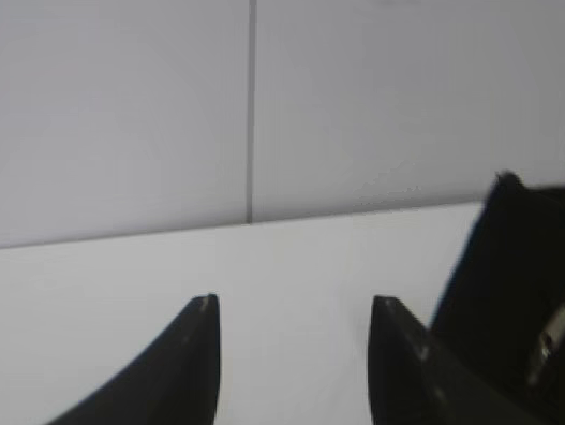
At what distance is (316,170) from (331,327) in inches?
7.04

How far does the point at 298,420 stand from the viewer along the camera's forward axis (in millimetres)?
363

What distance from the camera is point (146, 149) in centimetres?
51.3

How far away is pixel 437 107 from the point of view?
0.547 metres

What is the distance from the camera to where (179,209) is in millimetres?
551

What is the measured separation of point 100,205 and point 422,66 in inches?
13.75

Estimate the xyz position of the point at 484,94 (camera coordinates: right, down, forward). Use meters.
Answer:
(0.212, -0.123, 0.550)

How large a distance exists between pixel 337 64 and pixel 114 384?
0.460 m

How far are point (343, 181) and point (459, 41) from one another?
18.1 centimetres

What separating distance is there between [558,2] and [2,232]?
58.9 cm

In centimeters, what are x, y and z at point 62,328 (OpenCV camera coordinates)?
(-17.1, 9.0, 41.7)

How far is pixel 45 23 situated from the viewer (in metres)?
0.437

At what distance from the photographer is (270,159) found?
1.788ft

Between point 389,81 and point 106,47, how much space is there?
268 mm

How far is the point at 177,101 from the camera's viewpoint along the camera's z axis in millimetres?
496

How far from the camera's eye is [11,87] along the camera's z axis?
457mm

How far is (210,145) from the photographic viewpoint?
52.6 centimetres

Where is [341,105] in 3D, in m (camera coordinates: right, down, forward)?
(0.059, -0.107, 0.526)
